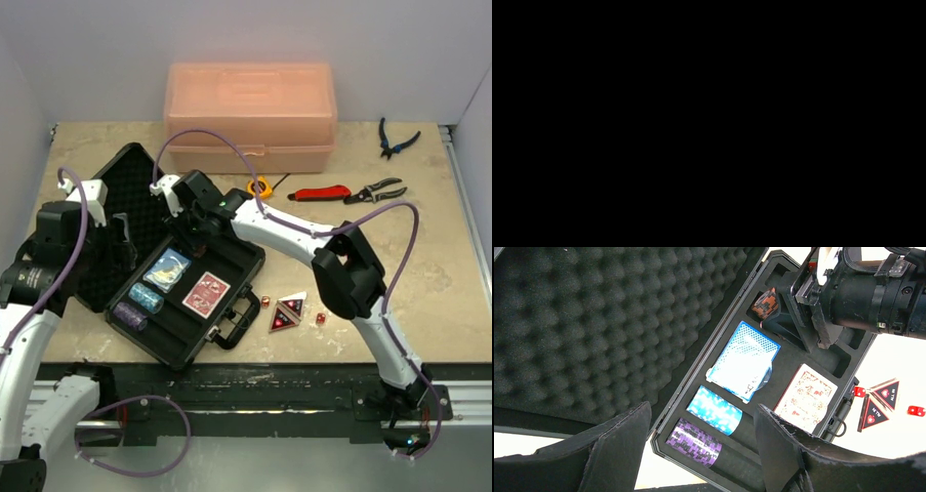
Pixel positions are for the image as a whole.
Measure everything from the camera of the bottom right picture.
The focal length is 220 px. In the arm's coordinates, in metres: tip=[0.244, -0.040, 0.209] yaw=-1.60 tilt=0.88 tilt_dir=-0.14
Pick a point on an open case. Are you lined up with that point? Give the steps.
Open case: at (785, 372)
Where the gripper would land if lowered vertically: (691, 393)
Gap right in the image ≈ 0.131 m
Gap up in the image ≈ 0.029 m
Image right, in the arm's axes = (cos(yaw), sin(yaw)) = (cos(-1.60), sin(-1.60)) = (-0.029, -1.000)
Image up, in the arm's axes = (-sin(yaw), cos(yaw)) = (1.000, -0.029)
Move = gap right × image right + gap up × image up = 0.131 × (-0.029, -1.000) + 0.029 × (1.000, -0.029) = (0.025, -0.132) m
New position = tip + move = (0.244, -0.040) + (0.025, -0.132) = (0.269, -0.172) m
Distance to move = √(0.025² + (-0.132)²) = 0.134 m
Lined up (within 0.02 m)? 0.134 ≥ 0.02, so no
